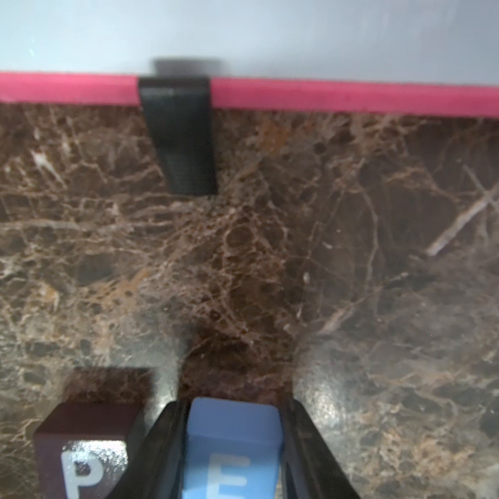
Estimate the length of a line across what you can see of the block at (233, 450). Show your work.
Physical size ≈ 2.7 cm
Opposite edges: (187, 447), (280, 454)
Size in the image = √((280 - 187)² + (454 - 447)²) = 93 px
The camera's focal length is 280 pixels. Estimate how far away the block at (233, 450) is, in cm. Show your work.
Distance from the camera = focal length · physical size / size in the image = 280 · 2.7 / 93 = 8.1 cm
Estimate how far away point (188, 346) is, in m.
0.095
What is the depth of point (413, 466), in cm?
10.1
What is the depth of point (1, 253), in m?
0.091
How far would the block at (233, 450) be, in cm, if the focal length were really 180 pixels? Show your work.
Distance from the camera = focal length · physical size / size in the image = 180 · 2.7 / 93 = 5.2 cm
